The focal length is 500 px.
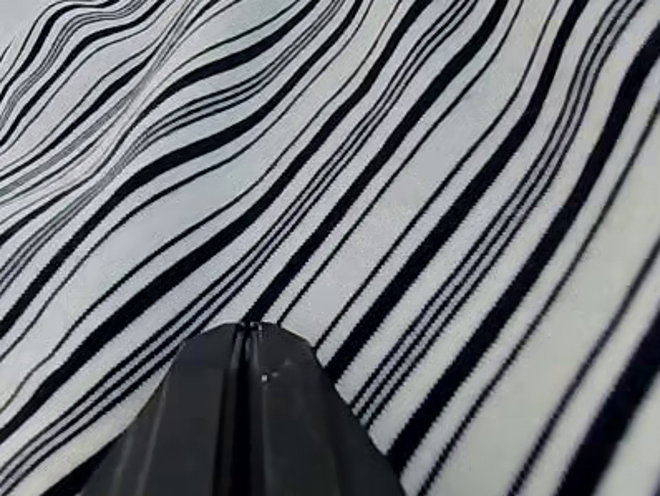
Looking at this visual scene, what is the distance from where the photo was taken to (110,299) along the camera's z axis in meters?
0.104

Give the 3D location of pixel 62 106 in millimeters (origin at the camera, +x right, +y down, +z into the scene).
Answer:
(-79, -41, 145)

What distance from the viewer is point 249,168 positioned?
0.121 metres

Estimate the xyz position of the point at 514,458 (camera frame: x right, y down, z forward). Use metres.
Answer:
(0.027, 0.031, 0.075)

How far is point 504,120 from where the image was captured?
11.6 centimetres

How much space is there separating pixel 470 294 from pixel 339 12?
91mm

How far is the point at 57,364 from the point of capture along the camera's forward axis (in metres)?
0.095

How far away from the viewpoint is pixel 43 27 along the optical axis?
0.173 m

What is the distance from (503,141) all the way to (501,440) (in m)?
0.063

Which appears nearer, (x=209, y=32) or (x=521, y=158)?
(x=521, y=158)

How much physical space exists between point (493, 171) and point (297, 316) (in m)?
0.050

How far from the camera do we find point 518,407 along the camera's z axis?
0.080m

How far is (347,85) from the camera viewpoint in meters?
0.135

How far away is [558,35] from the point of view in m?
0.121

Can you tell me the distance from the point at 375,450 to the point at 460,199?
6.2 centimetres

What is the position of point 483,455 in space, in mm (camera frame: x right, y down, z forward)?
(23, 31, 75)

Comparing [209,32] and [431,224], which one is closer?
[431,224]

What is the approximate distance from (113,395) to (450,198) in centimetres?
8.0

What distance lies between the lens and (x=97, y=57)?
0.515ft

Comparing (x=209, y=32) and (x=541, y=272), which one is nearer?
(x=541, y=272)
